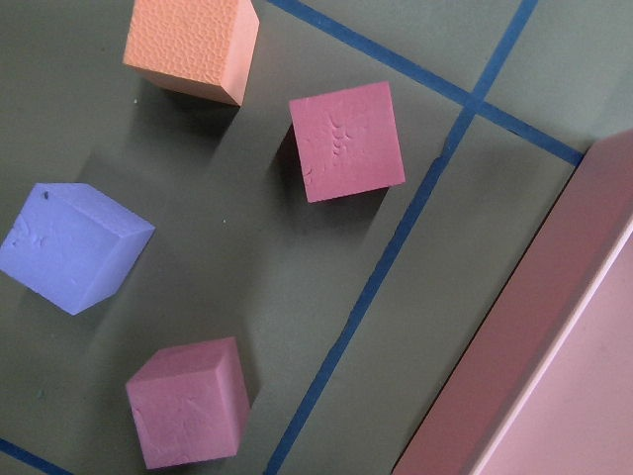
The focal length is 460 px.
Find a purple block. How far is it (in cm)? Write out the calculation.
Location: (73, 244)
Opposite edges: (21, 213), (124, 277)
Size in pixels = √((124 − 21)² + (277 − 213)²) = 121 px
Actual size ≈ 7.8 cm
Depth = focal length × actual size ÷ size in pixels = 460 × 7.8 ÷ 121 = 29.7 cm
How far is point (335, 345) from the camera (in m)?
0.348
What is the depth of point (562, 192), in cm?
33.6
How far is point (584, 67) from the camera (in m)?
0.324
